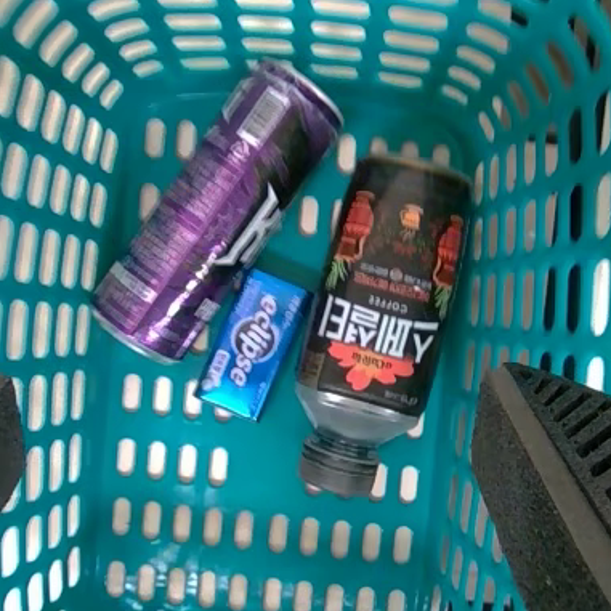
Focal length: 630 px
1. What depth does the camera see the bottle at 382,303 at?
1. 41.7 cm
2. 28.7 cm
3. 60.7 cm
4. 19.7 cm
2.
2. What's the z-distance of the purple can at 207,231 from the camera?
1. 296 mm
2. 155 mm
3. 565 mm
1.
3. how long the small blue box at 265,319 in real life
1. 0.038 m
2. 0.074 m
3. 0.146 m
2.
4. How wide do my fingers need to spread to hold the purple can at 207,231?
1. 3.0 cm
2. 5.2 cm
2.
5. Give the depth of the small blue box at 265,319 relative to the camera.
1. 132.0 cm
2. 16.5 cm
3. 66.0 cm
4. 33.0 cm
4.
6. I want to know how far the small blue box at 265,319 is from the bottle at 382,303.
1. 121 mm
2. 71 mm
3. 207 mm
2.
